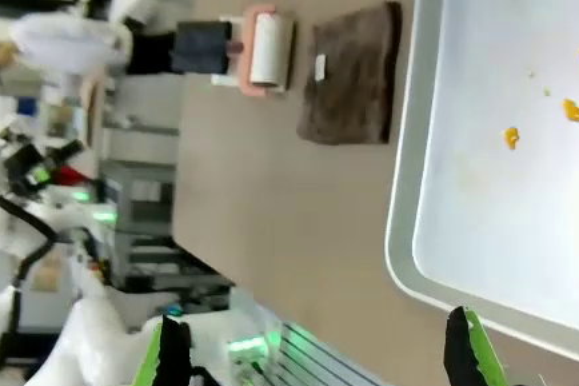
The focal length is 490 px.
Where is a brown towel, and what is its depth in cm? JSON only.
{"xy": [347, 104], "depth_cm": 58.3}
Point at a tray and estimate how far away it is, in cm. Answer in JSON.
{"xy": [567, 234], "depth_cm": 34.5}
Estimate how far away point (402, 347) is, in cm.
49.4
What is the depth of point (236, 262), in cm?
83.3
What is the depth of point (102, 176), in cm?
247.3
